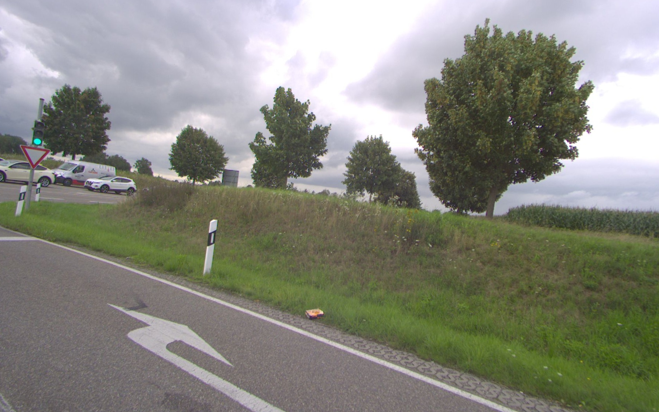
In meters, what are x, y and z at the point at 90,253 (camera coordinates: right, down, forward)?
(-5.04, 0.96, 7.83)

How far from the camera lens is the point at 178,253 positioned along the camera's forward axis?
956 cm

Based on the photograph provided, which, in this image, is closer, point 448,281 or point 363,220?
point 448,281

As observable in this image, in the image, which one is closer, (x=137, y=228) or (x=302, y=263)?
(x=302, y=263)

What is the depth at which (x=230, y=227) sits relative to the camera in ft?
36.7

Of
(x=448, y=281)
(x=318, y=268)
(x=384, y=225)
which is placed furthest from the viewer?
(x=384, y=225)

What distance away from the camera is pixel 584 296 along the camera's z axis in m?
5.75

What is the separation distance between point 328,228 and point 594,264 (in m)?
5.93

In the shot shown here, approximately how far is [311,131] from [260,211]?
1074cm

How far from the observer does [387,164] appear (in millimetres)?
42323

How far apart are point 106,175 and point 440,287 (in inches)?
1525

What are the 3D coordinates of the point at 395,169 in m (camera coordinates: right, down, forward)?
(7.71, -4.05, 42.28)

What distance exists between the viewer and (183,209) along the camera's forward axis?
13211mm

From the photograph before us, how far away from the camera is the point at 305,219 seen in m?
10.6

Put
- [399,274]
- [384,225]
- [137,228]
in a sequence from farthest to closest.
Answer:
[137,228] > [384,225] > [399,274]

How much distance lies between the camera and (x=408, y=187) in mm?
62378

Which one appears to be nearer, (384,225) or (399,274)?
(399,274)

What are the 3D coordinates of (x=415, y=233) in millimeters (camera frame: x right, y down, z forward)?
(2005, 618, 8410)

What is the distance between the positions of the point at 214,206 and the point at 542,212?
25.3 m

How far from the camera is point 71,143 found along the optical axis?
43.3m

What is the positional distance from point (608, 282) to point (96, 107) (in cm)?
5280

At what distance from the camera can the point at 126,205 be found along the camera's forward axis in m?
15.6

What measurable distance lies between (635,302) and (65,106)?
180 ft
